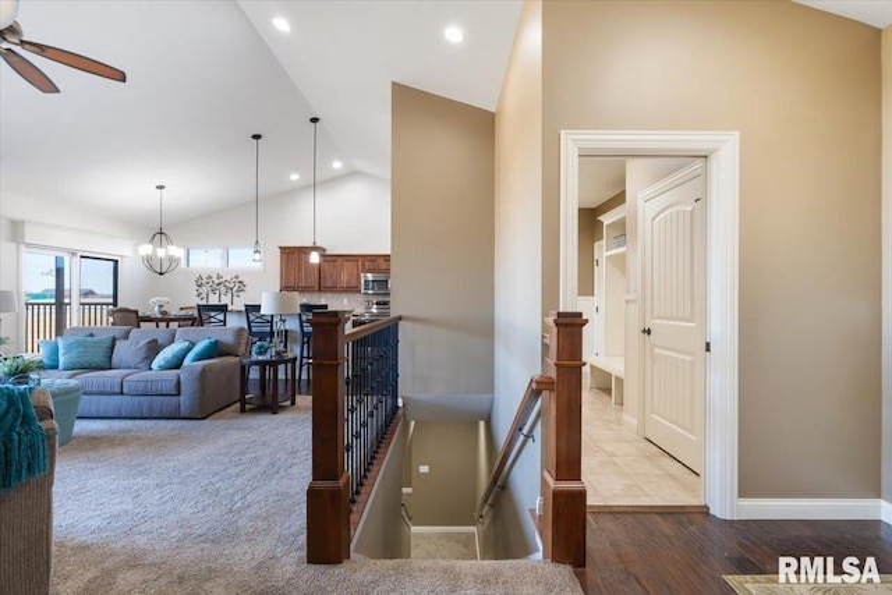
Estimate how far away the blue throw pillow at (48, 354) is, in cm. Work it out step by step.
Edges: (48, 339), (50, 369)
Physical size ≈ 34.7 cm
Size in pixels = √((50 − 48)² + (369 − 339)²) = 30 px
Focal length ≈ 400 px
Depth = focal length × physical size ÷ size in pixels = 400 × 34.7 ÷ 30 = 462.7 cm
